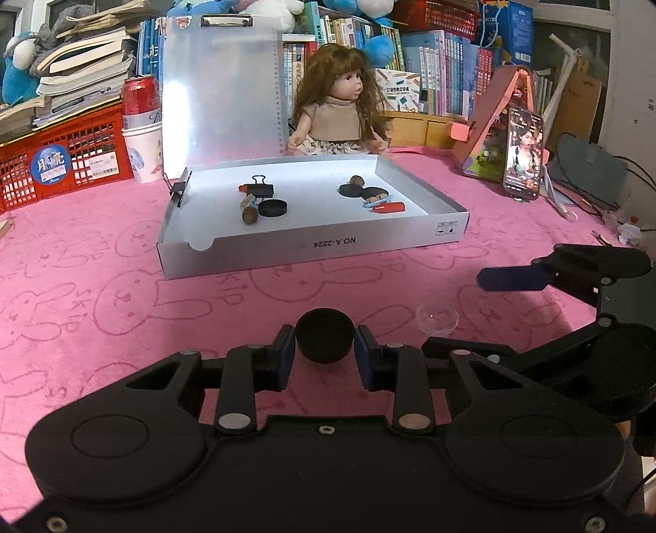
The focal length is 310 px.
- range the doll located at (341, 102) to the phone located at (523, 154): 34 centimeters
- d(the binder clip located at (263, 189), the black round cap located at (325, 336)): 25 centimeters
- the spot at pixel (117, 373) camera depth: 15 centimeters
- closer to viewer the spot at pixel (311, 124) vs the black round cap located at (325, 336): the black round cap located at (325, 336)
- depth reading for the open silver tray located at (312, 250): 26 centimeters
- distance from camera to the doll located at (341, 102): 48 centimeters
